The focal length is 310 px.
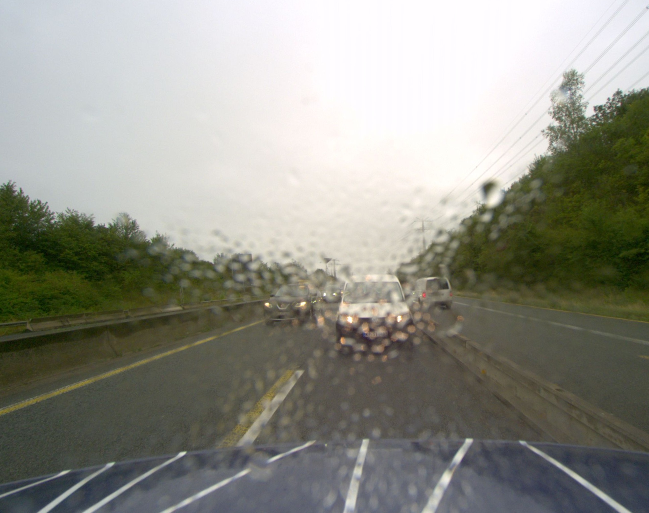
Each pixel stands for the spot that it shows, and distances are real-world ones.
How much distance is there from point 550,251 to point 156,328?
22981 mm

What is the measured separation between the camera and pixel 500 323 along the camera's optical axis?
10.3m

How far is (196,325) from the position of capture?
11487mm

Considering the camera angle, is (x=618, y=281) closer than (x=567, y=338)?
No

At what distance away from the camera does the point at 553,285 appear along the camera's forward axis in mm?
18971

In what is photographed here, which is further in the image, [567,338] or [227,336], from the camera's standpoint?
[227,336]

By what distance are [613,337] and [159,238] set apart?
57857 millimetres

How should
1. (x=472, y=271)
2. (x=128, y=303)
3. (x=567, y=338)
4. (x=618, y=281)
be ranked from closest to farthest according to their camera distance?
(x=567, y=338) → (x=618, y=281) → (x=472, y=271) → (x=128, y=303)

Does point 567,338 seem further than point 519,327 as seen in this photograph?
No

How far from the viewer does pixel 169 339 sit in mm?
9820

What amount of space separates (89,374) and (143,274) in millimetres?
45111

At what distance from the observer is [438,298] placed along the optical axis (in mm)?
13093

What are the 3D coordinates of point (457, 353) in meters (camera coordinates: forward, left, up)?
(5.35, -2.53, -1.83)

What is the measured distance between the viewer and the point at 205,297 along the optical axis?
53569mm

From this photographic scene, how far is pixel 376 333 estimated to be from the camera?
6185mm

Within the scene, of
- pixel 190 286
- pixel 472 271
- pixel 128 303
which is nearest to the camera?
pixel 472 271

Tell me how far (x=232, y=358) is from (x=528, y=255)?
23.2m

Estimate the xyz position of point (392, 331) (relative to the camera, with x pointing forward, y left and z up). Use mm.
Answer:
(6351, -1508, -1614)

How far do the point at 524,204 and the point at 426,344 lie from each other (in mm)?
37389

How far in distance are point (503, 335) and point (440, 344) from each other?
3.08m

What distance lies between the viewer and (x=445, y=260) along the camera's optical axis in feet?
165

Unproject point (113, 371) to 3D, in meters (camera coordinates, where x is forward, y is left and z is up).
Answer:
(6.99, 4.40, -2.47)

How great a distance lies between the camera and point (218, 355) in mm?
7863
